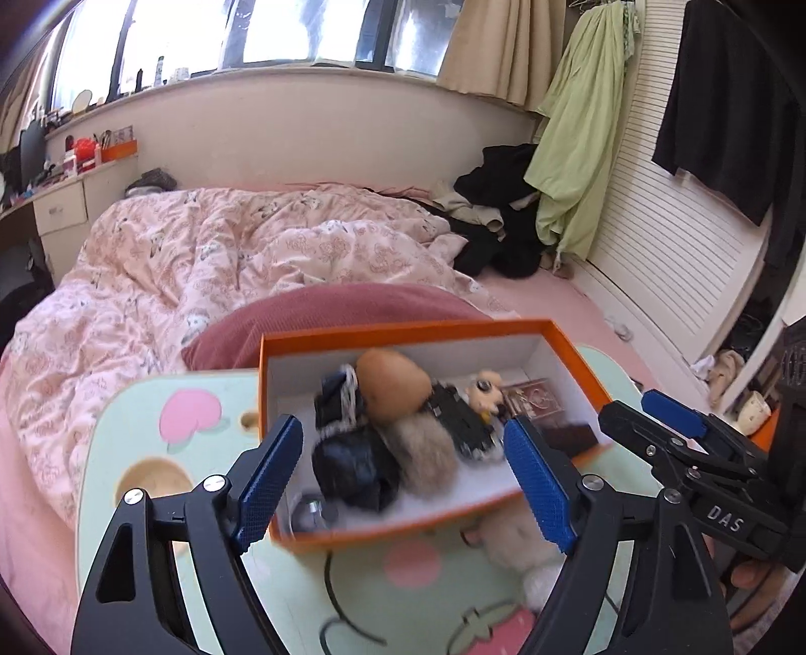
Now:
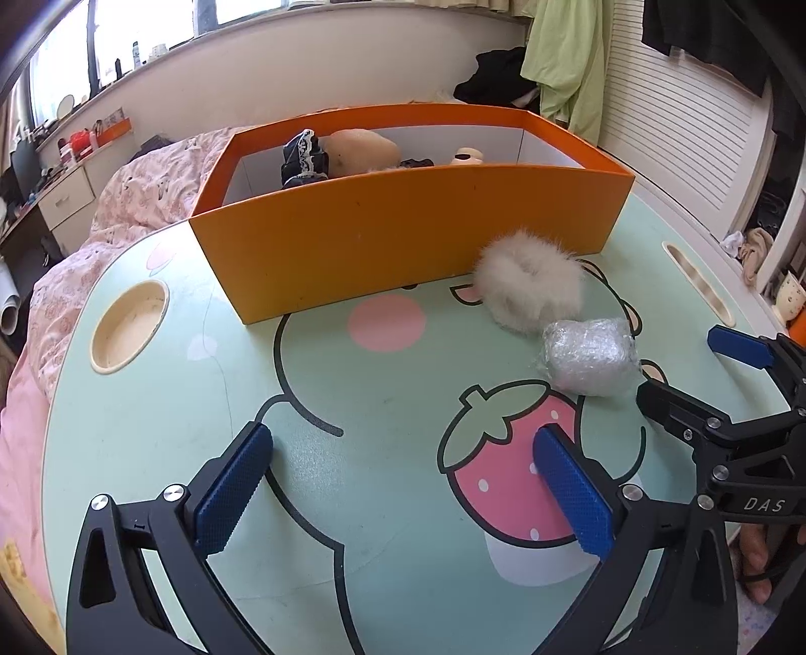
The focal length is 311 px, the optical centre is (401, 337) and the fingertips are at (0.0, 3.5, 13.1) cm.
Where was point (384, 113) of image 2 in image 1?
[415, 333]
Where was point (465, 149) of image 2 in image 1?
[486, 374]
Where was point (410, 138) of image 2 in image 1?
[437, 356]
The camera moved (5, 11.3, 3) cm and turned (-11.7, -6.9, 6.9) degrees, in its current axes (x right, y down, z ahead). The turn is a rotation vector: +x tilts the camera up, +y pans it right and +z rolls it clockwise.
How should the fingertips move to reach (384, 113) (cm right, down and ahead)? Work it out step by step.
Same point in image 1: (415, 333)
Lens distortion: too large to triangulate
Estimated depth ≈ 18.3 cm
Right of the camera ≈ -1.2 cm
Down from the camera ≈ -16.4 cm
Offset = (right, down, depth) − fingertips = (-1.2, -16.4, 18.3) − (0.0, 3.5, 13.1) = (-1.2, -19.9, 5.2) cm
Would closing now pinch that exact spot? no
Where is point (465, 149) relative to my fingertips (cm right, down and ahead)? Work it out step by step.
Same point in image 1: (486, 374)
Lens distortion: too large to triangulate
Estimated depth ≈ 19.7 cm
Right of the camera ≈ 4.8 cm
Down from the camera ≈ -14.0 cm
Offset = (right, down, depth) − fingertips = (4.8, -14.0, 19.7) − (0.0, 3.5, 13.1) = (4.8, -17.5, 6.6) cm
Would closing now pinch that exact spot? no
